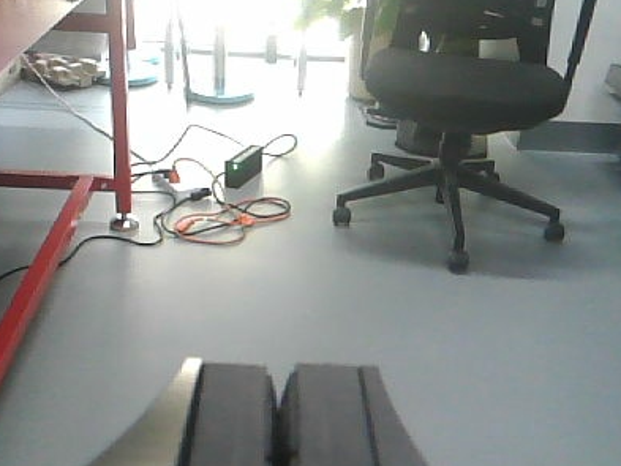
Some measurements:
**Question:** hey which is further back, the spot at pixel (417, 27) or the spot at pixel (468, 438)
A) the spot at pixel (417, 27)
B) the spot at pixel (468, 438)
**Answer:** A)

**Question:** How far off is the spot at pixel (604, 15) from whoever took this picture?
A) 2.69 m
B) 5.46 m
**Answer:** A)

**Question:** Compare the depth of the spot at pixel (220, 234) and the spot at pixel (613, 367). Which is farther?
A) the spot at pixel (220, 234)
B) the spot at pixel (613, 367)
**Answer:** A)

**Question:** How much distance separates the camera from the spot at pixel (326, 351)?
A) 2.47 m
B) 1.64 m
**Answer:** B)

